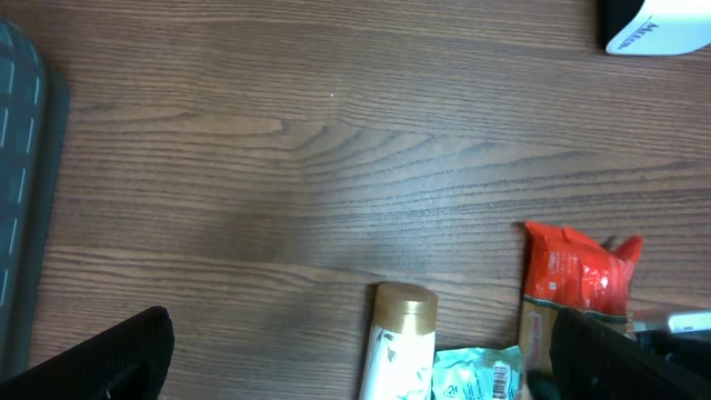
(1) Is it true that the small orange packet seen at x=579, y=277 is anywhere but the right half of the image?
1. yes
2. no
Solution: 2. no
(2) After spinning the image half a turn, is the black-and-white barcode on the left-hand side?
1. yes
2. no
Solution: 1. yes
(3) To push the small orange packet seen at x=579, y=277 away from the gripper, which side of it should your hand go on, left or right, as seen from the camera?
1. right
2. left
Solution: 2. left
